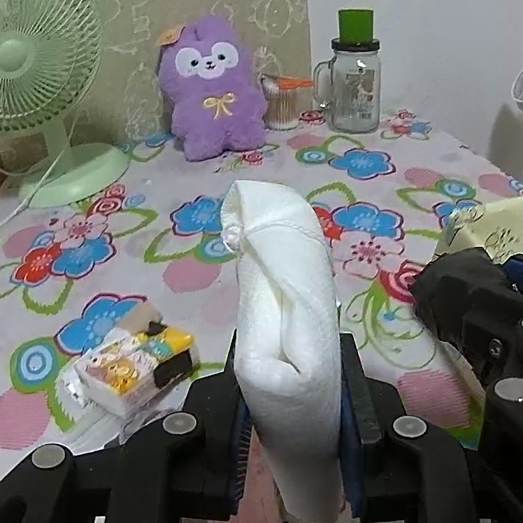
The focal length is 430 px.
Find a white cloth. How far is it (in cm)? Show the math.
Location: (285, 356)
Endpoints: (235, 355), (339, 346)
Size in pixels = √((339 - 235)² + (355 - 346)²) = 104 px
Actual size ≈ 2.1 cm
Distance from the camera = focal length · actual size / size in pixels = 430 · 2.1 / 104 = 8.7 cm
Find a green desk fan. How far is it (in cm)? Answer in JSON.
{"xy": [13, 50], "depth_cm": 36.2}
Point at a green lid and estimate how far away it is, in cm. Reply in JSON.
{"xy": [355, 22], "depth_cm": 56.7}
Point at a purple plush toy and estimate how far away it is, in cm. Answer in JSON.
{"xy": [212, 91], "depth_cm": 57.2}
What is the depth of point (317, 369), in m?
0.078
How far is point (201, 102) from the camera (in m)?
0.572
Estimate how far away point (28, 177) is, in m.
0.554
